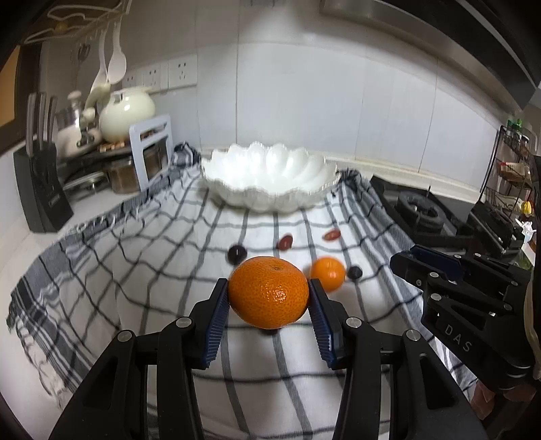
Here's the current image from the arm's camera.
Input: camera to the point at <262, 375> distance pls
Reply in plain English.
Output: That's 15.9 centimeters.
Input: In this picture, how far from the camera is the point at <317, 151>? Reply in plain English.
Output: Around 54.3 centimeters.
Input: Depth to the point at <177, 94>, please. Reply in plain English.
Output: The depth is 44.2 centimeters.
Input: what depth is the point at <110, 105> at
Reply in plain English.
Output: 30.7 centimeters or so.
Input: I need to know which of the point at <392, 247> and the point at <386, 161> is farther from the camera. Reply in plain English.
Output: The point at <386, 161>.
